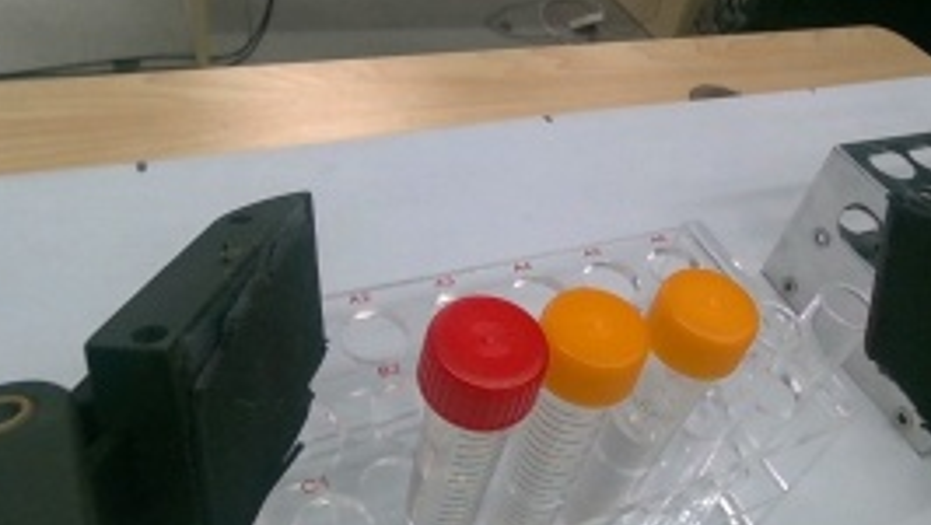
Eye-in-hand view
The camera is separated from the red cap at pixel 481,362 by 121 millimeters.
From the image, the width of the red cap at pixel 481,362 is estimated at 20 millimeters.
